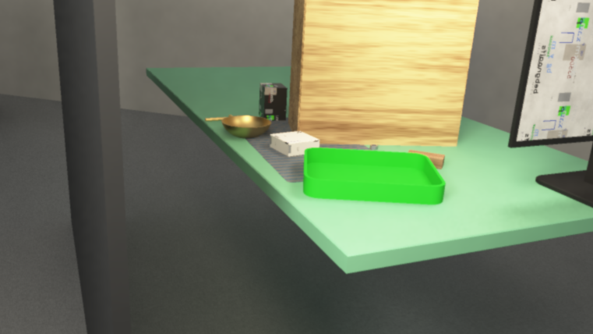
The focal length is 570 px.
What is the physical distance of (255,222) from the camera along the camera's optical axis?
2331 mm

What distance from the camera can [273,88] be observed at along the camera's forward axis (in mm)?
1439

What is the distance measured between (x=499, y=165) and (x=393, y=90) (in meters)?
0.28

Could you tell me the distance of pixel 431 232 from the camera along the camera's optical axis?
85.4cm

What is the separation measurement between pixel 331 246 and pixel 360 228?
0.220ft

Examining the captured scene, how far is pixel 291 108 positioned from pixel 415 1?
0.38m

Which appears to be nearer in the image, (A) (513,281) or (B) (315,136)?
(B) (315,136)

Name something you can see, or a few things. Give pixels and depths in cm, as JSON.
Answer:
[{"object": "box", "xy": [293, 143], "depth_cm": 117.2}, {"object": "tray", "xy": [372, 171], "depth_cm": 110.5}, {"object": "bowl", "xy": [245, 122], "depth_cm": 135.3}]

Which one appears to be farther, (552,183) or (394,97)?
(394,97)

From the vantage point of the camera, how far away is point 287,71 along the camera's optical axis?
226.3 centimetres

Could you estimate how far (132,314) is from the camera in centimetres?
165.6

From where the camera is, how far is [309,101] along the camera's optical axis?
1.25 m

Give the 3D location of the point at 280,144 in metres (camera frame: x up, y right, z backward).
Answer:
(0.047, -0.035, -1.197)

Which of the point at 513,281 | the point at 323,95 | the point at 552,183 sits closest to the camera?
the point at 552,183

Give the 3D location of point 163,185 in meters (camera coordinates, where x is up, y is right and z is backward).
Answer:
(-0.087, -0.630, -2.675)

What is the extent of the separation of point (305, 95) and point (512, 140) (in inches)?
18.44

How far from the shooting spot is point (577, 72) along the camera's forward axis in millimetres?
950

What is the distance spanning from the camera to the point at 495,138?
141.6 cm
